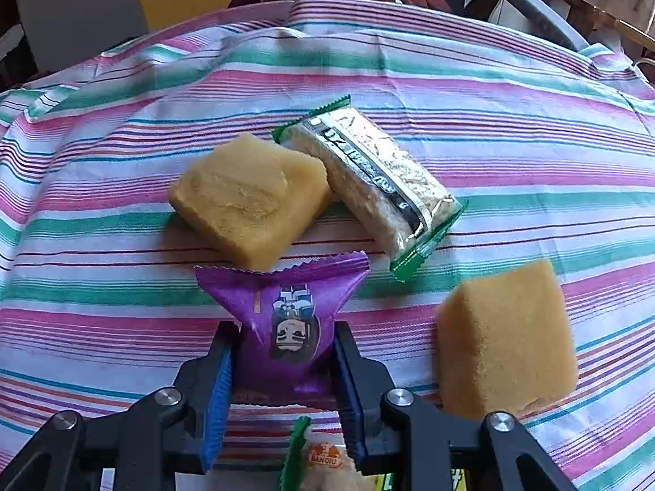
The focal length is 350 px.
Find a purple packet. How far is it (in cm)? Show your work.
Position in the image: (285, 311)
Endpoints: (282, 269), (295, 403)
Size in pixels = √((295 − 282)² + (403 − 269)²) = 135 px
Physical size ≈ 4.5 cm
Distance from the camera = focal length × physical size ÷ size in pixels = 350 × 4.5 ÷ 135 = 11.7 cm
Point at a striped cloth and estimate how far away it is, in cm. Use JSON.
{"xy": [77, 303], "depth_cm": 16.7}
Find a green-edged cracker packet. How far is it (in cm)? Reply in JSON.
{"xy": [398, 201], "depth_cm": 16.1}
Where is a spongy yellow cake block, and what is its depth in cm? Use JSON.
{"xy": [250, 196], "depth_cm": 15.7}
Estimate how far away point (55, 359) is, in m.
0.15
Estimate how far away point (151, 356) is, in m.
0.15
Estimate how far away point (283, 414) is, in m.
0.14
